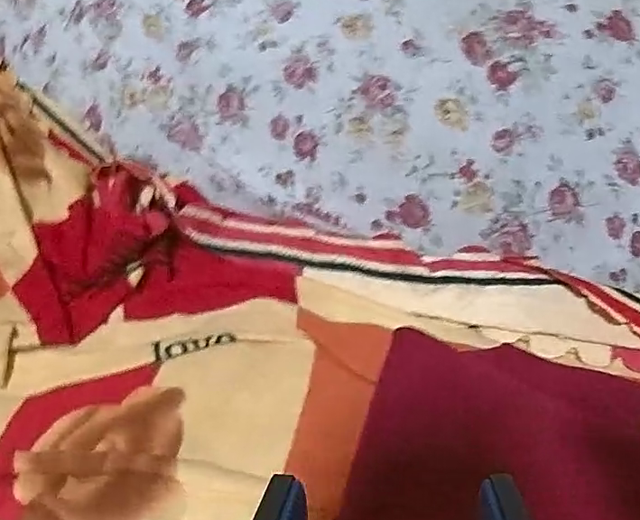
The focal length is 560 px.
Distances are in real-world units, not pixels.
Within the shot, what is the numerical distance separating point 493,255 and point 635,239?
109 millimetres

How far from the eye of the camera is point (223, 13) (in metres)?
0.421

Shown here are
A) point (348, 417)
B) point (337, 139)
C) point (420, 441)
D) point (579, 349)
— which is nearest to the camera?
point (420, 441)

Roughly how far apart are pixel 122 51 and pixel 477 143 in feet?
0.982

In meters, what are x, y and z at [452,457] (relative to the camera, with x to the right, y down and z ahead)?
(0.060, 0.089, 0.236)

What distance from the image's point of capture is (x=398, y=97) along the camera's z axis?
15.42 inches

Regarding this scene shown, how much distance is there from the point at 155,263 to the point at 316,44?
0.201m

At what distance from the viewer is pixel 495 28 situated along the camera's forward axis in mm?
368

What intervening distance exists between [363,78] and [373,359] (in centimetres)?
20.7

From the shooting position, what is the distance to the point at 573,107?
359 millimetres

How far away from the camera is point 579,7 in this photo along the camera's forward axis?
0.347 metres

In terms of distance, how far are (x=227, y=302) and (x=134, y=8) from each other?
0.275 m

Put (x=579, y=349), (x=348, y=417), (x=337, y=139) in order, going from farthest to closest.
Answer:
(x=337, y=139) → (x=579, y=349) → (x=348, y=417)

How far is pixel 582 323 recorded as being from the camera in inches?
14.00

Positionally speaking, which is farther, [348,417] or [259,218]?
[259,218]

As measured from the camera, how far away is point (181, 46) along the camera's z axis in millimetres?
422

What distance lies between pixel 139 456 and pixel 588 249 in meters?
0.327

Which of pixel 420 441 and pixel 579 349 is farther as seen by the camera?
pixel 579 349

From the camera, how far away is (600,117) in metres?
0.357

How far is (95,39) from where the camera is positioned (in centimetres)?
43.3

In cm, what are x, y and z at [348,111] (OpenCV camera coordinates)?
(1.9, -10.9, 39.7)

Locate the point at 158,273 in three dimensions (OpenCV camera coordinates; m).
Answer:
(-0.117, 0.008, 0.389)
